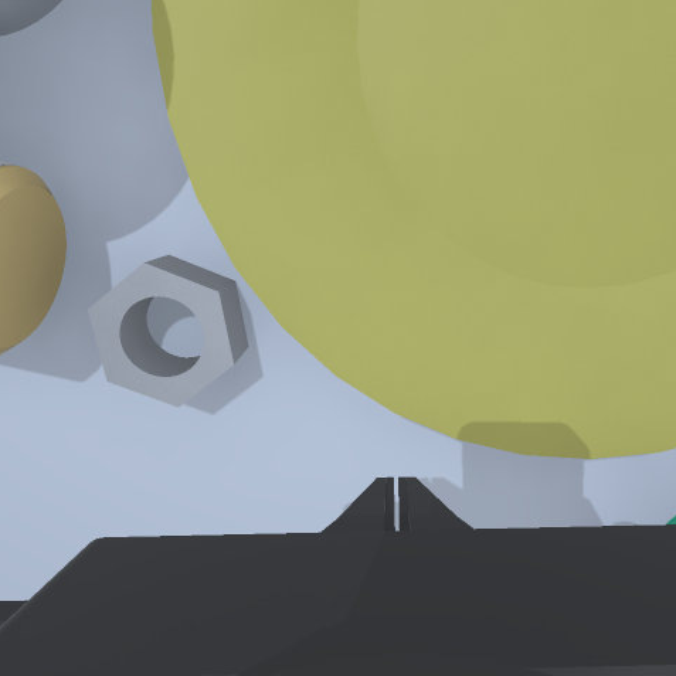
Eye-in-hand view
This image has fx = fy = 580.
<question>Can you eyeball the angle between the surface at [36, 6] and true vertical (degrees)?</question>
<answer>6</answer>
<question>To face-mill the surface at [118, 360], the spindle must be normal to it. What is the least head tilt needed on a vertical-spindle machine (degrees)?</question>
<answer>1</answer>
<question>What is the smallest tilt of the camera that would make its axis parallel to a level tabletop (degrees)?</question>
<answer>75</answer>
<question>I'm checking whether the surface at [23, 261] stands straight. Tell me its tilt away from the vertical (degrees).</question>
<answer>0</answer>
